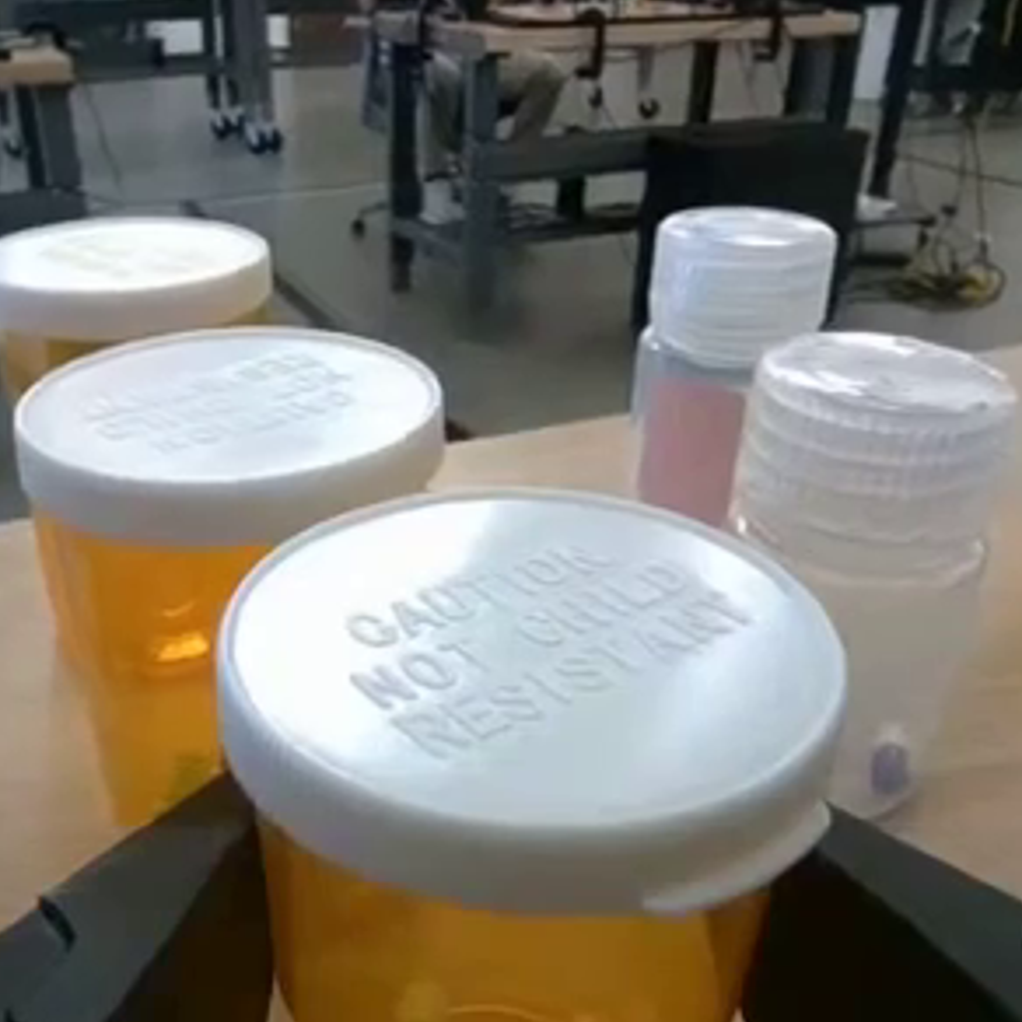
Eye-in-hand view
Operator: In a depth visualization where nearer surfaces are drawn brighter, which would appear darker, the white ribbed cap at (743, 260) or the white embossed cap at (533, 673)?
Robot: the white ribbed cap
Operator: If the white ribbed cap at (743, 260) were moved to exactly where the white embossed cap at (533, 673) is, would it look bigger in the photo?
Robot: yes
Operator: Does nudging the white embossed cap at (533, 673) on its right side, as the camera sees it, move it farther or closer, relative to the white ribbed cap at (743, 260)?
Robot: farther
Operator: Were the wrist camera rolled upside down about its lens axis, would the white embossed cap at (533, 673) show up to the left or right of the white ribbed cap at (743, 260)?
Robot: right
